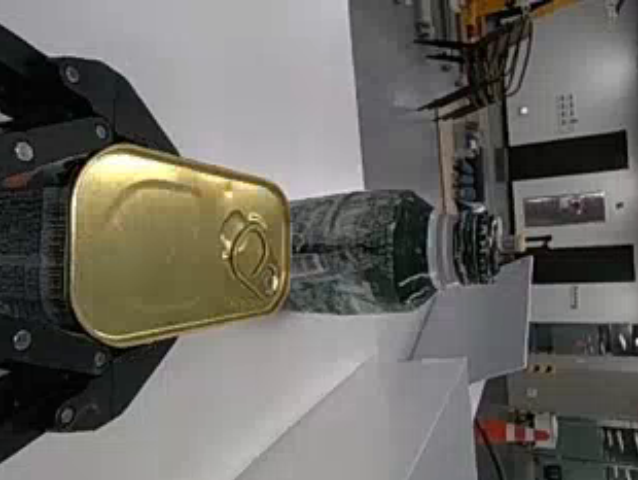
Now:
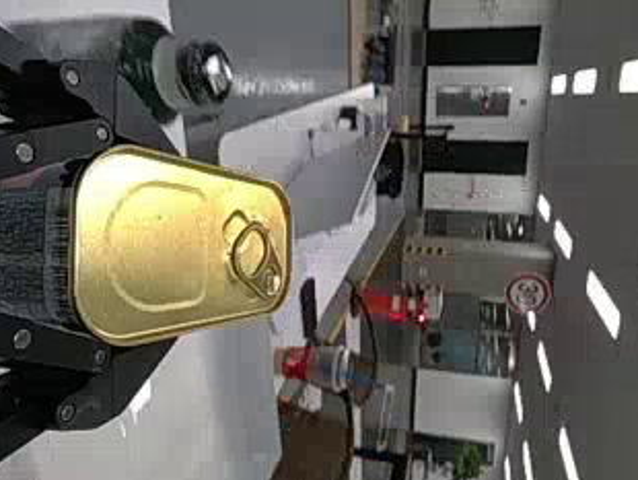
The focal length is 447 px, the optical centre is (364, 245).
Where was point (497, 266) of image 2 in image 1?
[619, 385]
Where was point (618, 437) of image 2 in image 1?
out of view
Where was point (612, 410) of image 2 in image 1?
out of view
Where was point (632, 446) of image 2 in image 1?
out of view
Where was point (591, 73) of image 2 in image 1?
out of view
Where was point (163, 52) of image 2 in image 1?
[438, 226]
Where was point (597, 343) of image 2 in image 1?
out of view
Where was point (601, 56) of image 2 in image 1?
out of view
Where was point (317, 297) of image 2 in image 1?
hidden
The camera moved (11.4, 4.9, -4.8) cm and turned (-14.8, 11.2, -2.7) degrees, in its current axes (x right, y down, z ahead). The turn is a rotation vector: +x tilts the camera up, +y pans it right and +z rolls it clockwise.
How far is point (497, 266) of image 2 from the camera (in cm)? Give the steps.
Same point in image 1: (619, 385)
Lens distortion: small
Corrected for the turn = (619, 385) rotated by (14.8, -11.2, 2.7) degrees = (502, 267)
Disparity in x = 502 - 497 = 5 px, too small to triangulate
Depth by eye: about 819.0 cm
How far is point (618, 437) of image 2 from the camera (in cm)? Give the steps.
Same point in image 1: out of view, so can't triangulate
Depth by eye: about 432.0 cm
